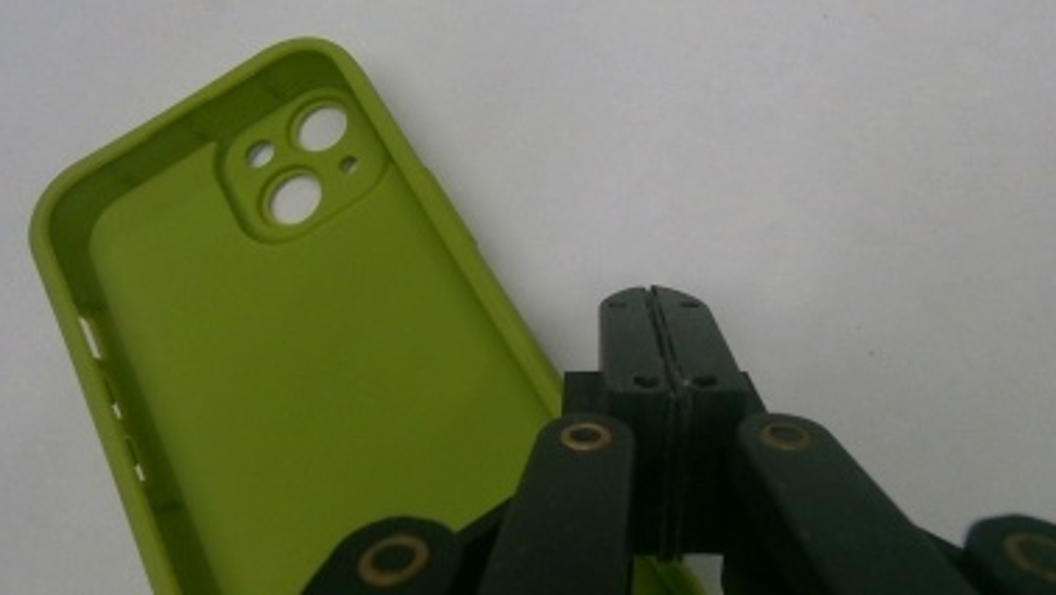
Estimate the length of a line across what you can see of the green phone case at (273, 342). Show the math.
True span: about 7.7 cm
Edges: (103, 445), (462, 229)
Apparent span = sqrt((462 - 103)^2 + (445 - 229)^2) = 419 px
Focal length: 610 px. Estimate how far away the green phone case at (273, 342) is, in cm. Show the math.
Distance from the camera = focal length * true span / apparent span = 610 * 7.7 / 419 = 11.2 cm
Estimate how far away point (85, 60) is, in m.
0.15
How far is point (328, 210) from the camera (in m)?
0.13
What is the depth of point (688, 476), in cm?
7.3
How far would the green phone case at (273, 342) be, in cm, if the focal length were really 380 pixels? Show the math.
Distance from the camera = focal length * true span / apparent span = 380 * 7.7 / 419 = 7.0 cm
